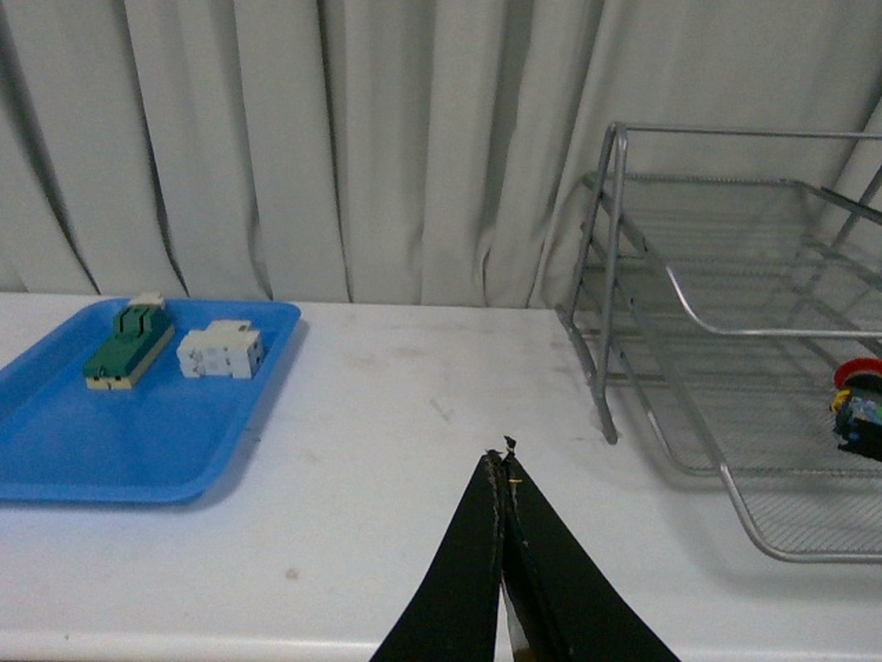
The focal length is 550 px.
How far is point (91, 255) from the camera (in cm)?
68.1
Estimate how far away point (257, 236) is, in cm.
67.4
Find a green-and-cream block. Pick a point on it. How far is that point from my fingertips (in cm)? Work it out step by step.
Where the fingertips would meet: at (488, 454), depth: about 10.2 cm
Green-and-cream block: at (128, 346), depth: about 56.3 cm
Ahead = object depth - fingertip depth = 56.3 - 10.2 = 46.1 cm
Right of the fingertips: about -33.0 cm
Down from the fingertips: about -1.3 cm
Total distance = sqrt(ahead^2 + right^2 + down^2) = sqrt(46.1^2 + (-33.0)^2 + (-1.3)^2) = 56.7 cm
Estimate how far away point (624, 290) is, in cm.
48.4
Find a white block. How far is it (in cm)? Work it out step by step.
Location: (222, 349)
Edge pixels: (179, 347), (262, 349)
Apparent size = sqrt((262 - 179)^2 + (349 - 347)^2) = 83 px
Physical size: about 8.0 cm
Distance = focal length * physical size / apparent size = 550 * 8.0 / 83 = 53.0 cm
